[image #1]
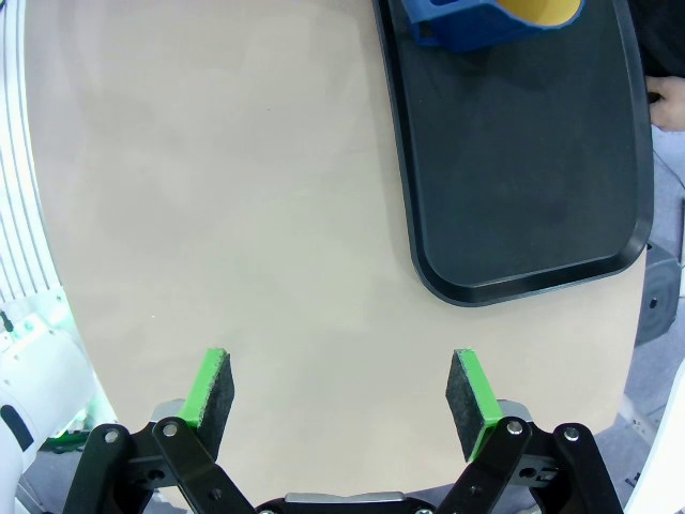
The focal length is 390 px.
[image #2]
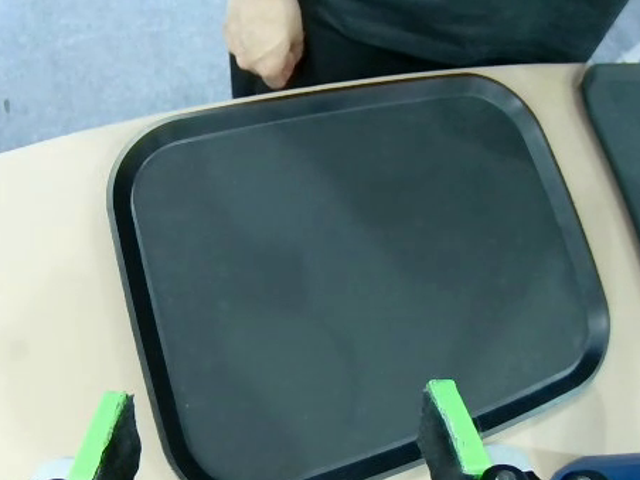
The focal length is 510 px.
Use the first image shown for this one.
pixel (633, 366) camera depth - 57.5 inches
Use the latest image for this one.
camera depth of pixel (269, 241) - 13.3 inches
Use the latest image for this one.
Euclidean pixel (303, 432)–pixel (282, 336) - 2.5 inches
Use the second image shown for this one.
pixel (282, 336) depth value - 12.7 inches
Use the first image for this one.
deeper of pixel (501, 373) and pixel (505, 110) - Pixel (501, 373)
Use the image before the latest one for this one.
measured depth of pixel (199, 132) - 10.9 inches
